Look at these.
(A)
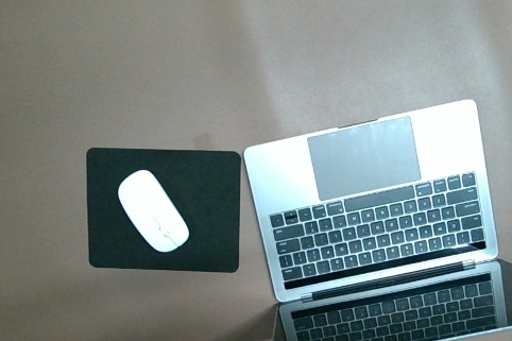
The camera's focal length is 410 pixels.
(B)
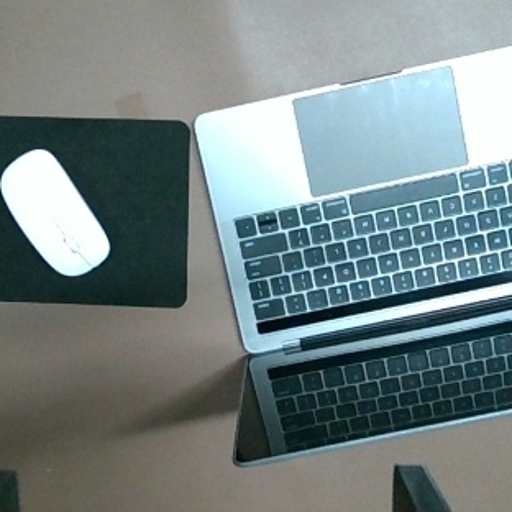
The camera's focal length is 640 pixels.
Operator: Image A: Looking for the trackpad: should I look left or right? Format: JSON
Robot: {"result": "right"}
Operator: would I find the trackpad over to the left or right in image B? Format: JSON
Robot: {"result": "right"}
